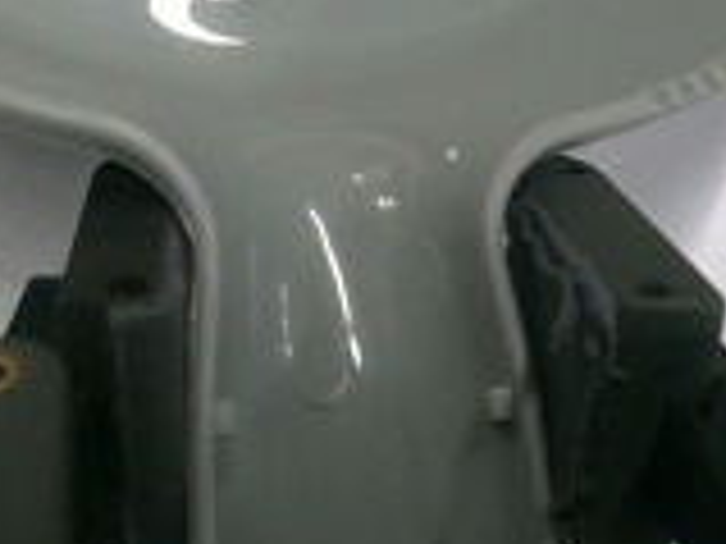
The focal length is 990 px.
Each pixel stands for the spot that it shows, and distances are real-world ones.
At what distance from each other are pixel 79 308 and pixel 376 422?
2.9 centimetres

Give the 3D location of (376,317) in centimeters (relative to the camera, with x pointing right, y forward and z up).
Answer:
(0.1, 9.3, -0.4)

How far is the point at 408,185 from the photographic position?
104mm

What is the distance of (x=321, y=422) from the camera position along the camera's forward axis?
0.089m

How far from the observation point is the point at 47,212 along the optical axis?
0.379ft

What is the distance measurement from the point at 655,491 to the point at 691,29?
5.2 cm

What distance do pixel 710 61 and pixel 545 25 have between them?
0.084 ft

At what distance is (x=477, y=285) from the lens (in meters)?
0.095

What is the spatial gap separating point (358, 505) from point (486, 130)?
0.139ft

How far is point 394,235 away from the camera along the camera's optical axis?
0.098 meters

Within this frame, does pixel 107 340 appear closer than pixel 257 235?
Yes

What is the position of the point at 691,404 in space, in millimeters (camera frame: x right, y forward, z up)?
(26, 82, -11)

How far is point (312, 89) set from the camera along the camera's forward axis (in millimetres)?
114

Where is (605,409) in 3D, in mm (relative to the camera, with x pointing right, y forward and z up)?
(19, 81, -11)

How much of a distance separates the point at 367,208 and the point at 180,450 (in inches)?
1.30

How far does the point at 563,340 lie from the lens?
0.086m

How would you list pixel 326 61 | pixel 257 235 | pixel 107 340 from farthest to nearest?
1. pixel 326 61
2. pixel 257 235
3. pixel 107 340

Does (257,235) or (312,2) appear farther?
(312,2)

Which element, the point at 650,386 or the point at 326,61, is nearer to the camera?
the point at 650,386

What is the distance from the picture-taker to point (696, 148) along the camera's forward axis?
14.2 cm

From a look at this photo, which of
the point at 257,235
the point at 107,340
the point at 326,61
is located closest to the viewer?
the point at 107,340

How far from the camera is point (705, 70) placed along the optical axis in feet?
0.336
